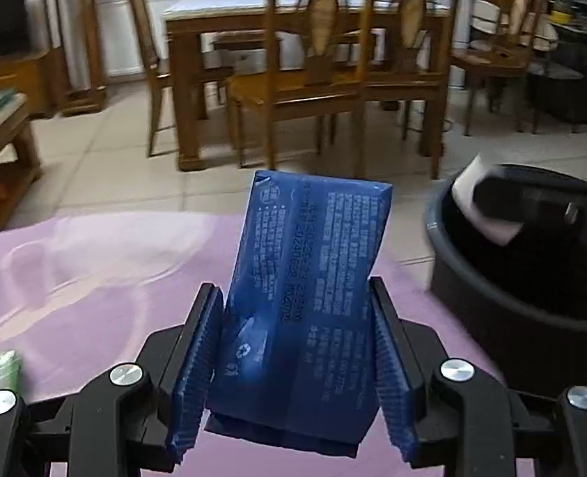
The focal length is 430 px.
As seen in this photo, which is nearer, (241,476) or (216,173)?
(241,476)

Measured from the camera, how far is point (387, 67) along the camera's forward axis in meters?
1.719

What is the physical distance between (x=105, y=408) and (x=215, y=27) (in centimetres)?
181.8

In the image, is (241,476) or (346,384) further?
(241,476)

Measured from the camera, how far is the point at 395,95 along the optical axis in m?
1.673

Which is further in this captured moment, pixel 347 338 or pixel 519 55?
pixel 519 55

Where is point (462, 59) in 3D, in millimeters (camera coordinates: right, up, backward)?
(1047, 1080, -2347)

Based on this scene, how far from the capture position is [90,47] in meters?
2.589

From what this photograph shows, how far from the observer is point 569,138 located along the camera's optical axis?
2386mm

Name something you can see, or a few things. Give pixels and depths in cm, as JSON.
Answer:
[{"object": "bin", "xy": [532, 315], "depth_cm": 27.8}, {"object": "blue packet", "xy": [309, 287], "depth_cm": 10.3}]

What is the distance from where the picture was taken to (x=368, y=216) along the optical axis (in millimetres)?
111

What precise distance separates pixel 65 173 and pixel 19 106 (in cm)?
44.5

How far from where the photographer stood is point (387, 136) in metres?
2.334

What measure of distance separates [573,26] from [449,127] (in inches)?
53.41

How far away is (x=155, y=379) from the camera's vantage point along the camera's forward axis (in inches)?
3.15

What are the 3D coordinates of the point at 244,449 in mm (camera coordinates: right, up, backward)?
(-26, -115, -213)

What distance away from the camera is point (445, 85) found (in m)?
1.748

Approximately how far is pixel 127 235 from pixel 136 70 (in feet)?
10.351
